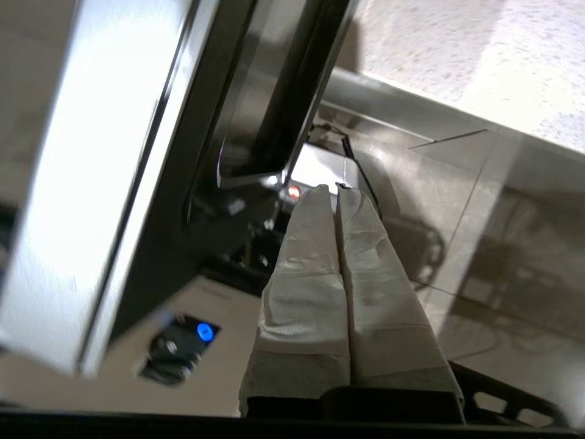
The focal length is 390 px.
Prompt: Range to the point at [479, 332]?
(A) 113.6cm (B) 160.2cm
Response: A

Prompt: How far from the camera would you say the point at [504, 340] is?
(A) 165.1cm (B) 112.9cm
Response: B

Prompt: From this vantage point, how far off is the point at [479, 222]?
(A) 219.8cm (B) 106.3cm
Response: B

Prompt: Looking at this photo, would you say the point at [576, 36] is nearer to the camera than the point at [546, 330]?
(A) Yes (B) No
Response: A

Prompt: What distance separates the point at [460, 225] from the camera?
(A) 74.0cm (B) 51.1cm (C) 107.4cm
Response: C

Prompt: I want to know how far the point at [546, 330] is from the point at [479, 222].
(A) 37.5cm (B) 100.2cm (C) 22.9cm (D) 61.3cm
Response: A

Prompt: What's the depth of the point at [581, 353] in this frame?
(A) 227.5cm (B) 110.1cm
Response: B

